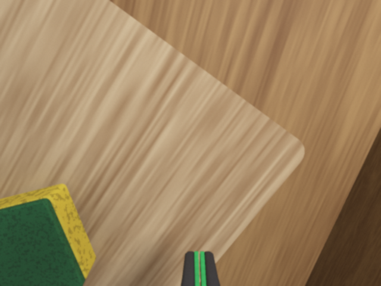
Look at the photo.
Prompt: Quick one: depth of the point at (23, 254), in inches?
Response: It's about 6.2 in away.

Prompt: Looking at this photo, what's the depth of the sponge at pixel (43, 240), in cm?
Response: Around 15.6 cm.

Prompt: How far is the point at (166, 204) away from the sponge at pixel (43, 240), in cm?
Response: Straight line: 8.3 cm.

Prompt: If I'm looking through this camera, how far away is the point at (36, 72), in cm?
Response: Maybe 15.7 cm.

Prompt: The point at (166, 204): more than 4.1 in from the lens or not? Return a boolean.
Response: True

